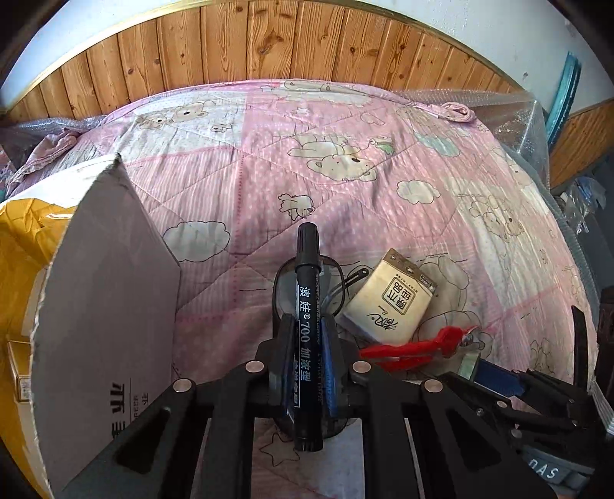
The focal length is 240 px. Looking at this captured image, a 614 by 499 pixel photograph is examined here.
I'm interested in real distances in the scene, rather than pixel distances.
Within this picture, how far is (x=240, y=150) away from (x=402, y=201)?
0.693 ft

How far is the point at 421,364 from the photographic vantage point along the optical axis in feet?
0.54

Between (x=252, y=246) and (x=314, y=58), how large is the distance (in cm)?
43.8

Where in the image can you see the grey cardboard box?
(104, 315)

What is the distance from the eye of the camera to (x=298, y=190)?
0.24m

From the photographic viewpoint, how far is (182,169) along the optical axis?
245 millimetres

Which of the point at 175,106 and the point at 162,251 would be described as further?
the point at 175,106

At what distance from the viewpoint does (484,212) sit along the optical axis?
0.28 meters

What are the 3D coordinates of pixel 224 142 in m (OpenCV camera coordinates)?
(-0.111, -0.158, 0.276)

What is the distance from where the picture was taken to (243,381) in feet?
0.23

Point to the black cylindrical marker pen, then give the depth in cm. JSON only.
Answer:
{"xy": [307, 319], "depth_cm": 11.9}

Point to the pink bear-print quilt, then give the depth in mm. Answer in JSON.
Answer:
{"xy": [345, 154], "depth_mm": 288}

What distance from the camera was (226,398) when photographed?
62 mm

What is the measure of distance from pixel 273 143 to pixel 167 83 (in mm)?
334

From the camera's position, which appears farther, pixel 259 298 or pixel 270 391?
pixel 259 298

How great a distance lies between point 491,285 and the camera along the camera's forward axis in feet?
0.69

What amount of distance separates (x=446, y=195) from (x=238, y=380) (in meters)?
0.32

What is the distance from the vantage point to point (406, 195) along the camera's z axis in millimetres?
262

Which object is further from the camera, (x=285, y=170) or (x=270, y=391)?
(x=285, y=170)

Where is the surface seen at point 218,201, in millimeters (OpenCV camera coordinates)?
(-90, -59, 223)
